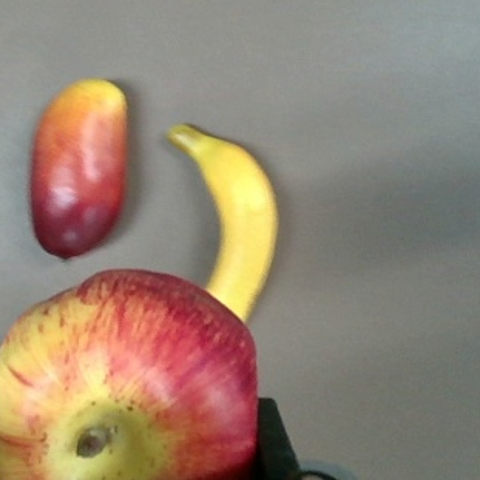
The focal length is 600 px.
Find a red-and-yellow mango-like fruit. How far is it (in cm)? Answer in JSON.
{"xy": [81, 138], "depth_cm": 38.1}
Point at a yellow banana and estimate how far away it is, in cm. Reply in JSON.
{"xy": [238, 184], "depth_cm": 39.7}
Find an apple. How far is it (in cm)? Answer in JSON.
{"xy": [121, 415], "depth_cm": 12.5}
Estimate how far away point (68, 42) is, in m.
0.426
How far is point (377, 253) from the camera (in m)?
0.427
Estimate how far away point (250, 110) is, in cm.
42.3
